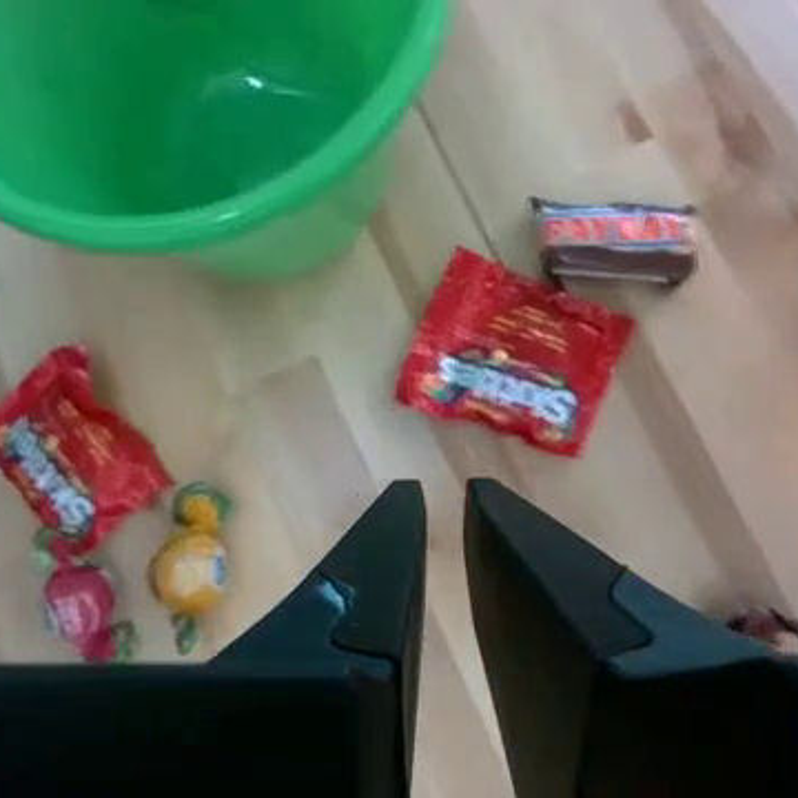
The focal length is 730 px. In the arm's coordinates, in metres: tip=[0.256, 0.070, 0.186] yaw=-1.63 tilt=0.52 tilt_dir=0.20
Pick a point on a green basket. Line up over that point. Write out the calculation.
Green basket: pixel (156, 125)
Where the gripper would land: (489, 506)
Error right in the picture ≈ -0.142 m
Error up in the picture ≈ 0.167 m
Picture right, in the arm's axes = (cos(yaw), sin(yaw)) = (cos(-1.63), sin(-1.63)) = (-0.059, -0.998)
Picture up, in the arm's axes = (-sin(yaw), cos(yaw)) = (0.998, -0.059)
Move = error right · picture right + error up · picture up = -0.142 · (-0.059, -0.998) + 0.167 · (0.998, -0.059) = (0.175, 0.132) m
Target = tip + move = (0.256, 0.070) + (0.175, 0.132) = (0.431, 0.202) m
Length of the move = √(0.175² + 0.132²) = 0.219 m
Lined up already (within 0.02 m)? 0.219 ≥ 0.02, so no
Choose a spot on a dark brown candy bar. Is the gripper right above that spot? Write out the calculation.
Dark brown candy bar: pixel (619, 240)
Where the gripper would land: (489, 506)
Error right in the picture ≈ 0.055 m
Error up in the picture ≈ 0.105 m
Picture right, in the arm's axes = (cos(yaw), sin(yaw)) = (cos(-1.63), sin(-1.63)) = (-0.059, -0.998)
Picture up, in the arm's axes = (-sin(yaw), cos(yaw)) = (0.998, -0.059)
Move = error right · picture right + error up · picture up = 0.055 · (-0.059, -0.998) + 0.105 · (0.998, -0.059) = (0.102, -0.061) m
Target = tip + move = (0.256, 0.070) + (0.102, -0.061) = (0.358, 0.009) m
Length of the move = √(0.102² + (-0.061)²) = 0.119 m
Lined up (within 0.02 m)? 0.119 ≥ 0.02, so no
